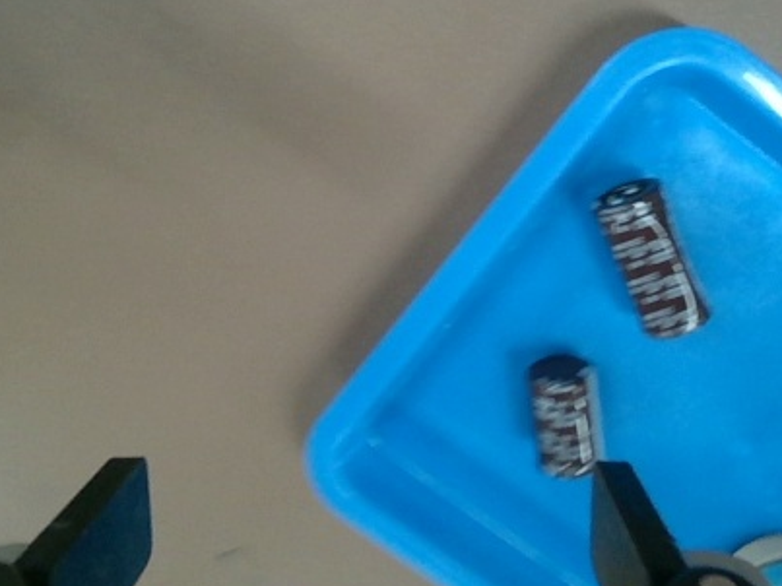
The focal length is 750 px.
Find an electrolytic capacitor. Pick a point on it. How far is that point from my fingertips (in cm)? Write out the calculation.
Where the fingertips would meet: at (370, 502), depth ~ 16.4 cm
Electrolytic capacitor: at (633, 218), depth ~ 29.1 cm
Forward = object depth - fingertip depth = 29.1 - 16.4 = 12.7 cm
Right of the fingertips ~ 9.4 cm
Down from the fingertips ~ -6.2 cm
Straight-line distance = sqrt(forward**2 + right**2 + down**2) = sqrt(12.7**2 + 9.4**2 + (-6.2)**2) = 17.0 cm
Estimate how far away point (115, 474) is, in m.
0.14
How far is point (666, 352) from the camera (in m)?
0.34
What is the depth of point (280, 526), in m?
0.39
